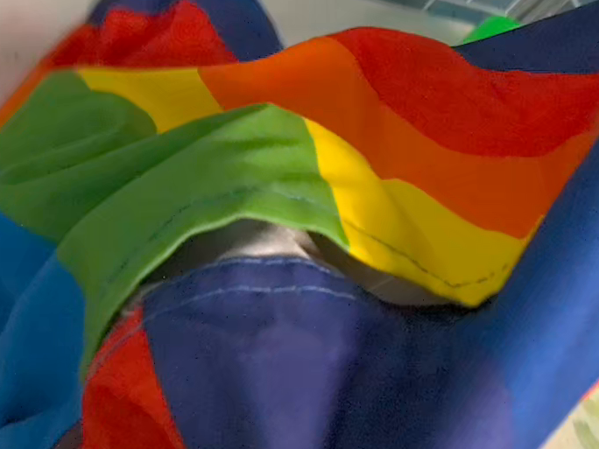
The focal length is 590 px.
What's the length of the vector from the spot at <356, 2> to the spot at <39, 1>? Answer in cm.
Approximately 39cm.
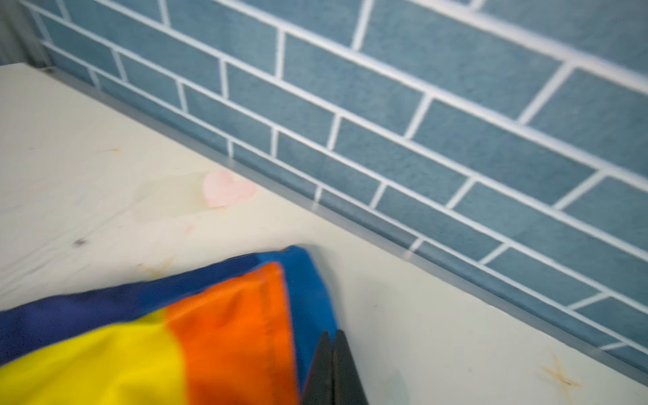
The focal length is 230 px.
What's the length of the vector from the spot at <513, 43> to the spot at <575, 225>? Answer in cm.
Approximately 14cm.
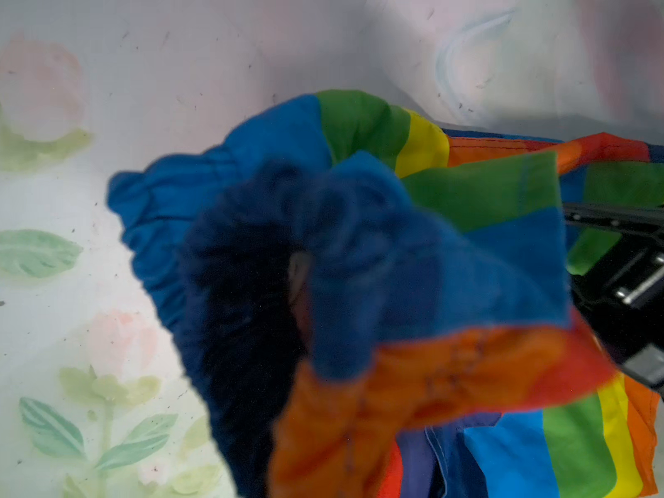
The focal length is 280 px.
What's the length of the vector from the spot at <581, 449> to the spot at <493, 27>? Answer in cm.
Approximately 28cm.
